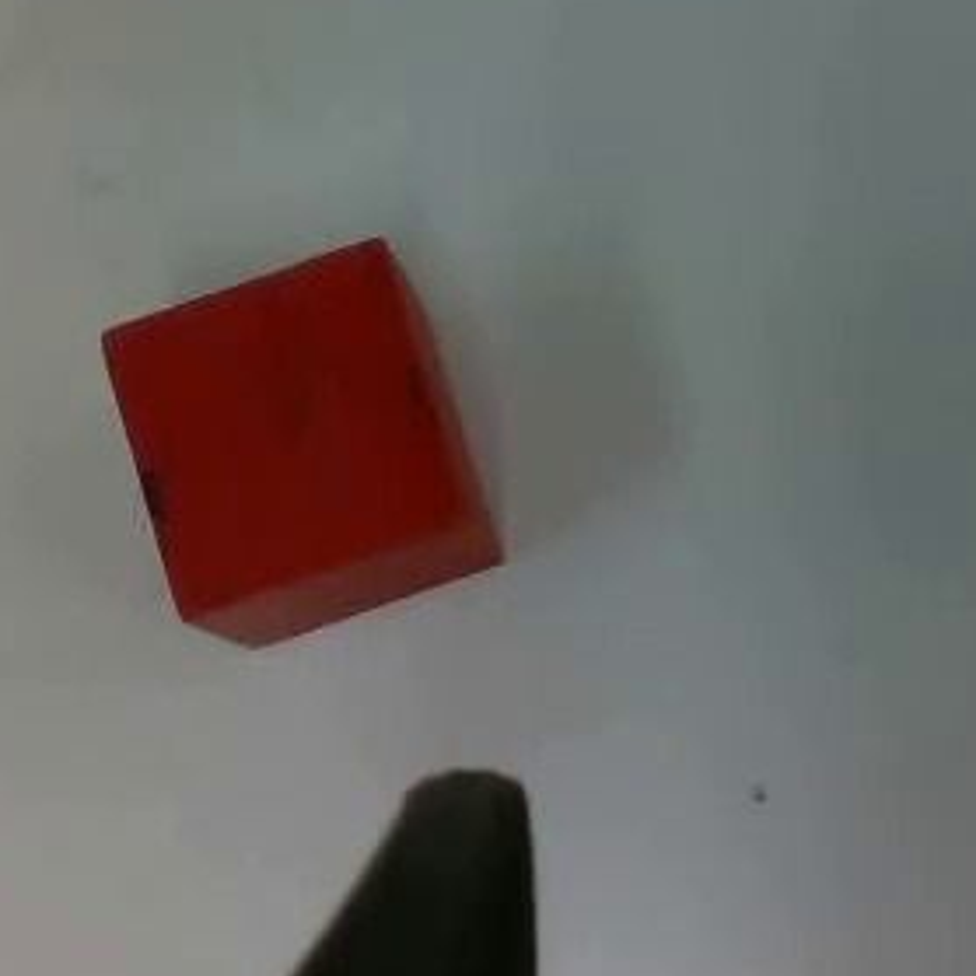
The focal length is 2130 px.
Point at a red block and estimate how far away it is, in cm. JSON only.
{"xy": [299, 439], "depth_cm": 33.9}
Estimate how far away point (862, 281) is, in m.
0.391
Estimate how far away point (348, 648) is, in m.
0.381
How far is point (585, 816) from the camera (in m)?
0.372
